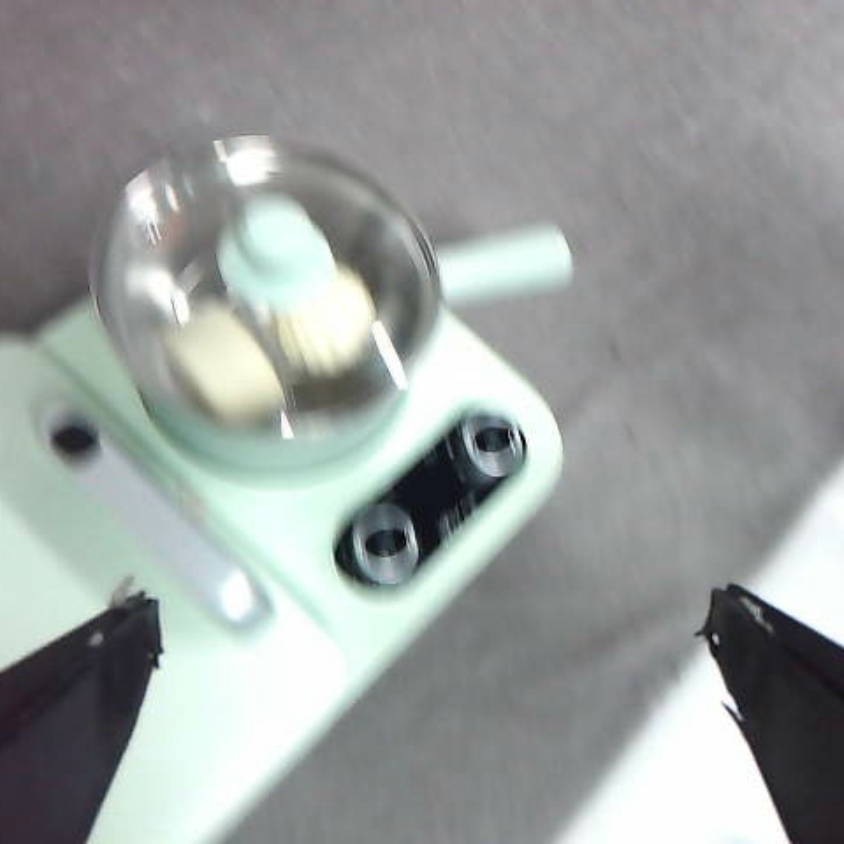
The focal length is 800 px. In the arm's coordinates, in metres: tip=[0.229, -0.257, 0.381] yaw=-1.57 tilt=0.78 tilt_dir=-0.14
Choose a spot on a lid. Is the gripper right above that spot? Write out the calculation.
Lid: at (266, 289)
Where the gripper would land: (352, 733)
Offset right in the picture ≈ -0.052 m
Offset up in the picture ≈ 0.171 m
Picture right, in the arm's axes = (cos(yaw), sin(yaw)) = (cos(-1.57), sin(-1.57)) = (0.001, -1.000)
Picture up, in the arm's axes = (-sin(yaw), cos(yaw)) = (1.000, 0.001)
Move = offset right × picture right + offset up × picture up = -0.052 × (0.001, -1.000) + 0.171 × (1.000, 0.001) = (0.171, 0.052) m
New position = tip + move = (0.229, -0.257) + (0.171, 0.052) = (0.400, -0.205) m
Length of the move = √(0.171² + 0.052²) = 0.179 m
Lined up (within 0.02 m)? 0.179 ≥ 0.02, so no
